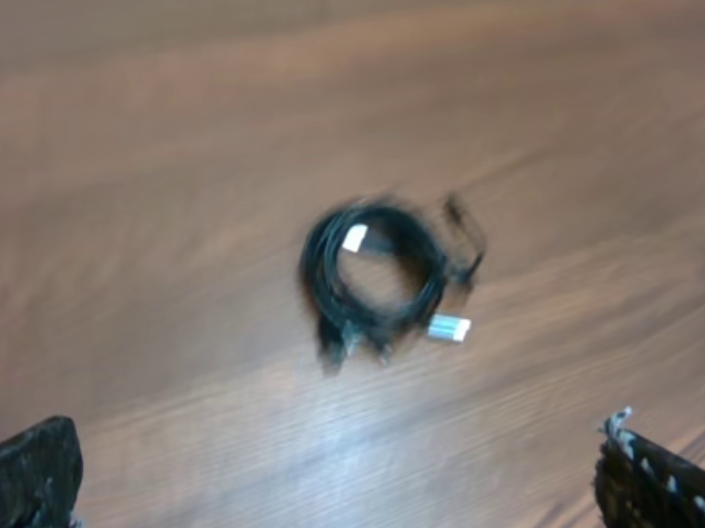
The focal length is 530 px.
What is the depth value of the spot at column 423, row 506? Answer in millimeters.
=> 346
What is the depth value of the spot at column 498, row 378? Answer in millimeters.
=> 401
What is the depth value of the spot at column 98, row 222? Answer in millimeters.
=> 429
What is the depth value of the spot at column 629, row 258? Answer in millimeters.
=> 482
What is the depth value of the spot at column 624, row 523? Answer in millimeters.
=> 88
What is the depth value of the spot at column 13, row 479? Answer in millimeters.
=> 75
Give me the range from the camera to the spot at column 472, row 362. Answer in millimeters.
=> 406
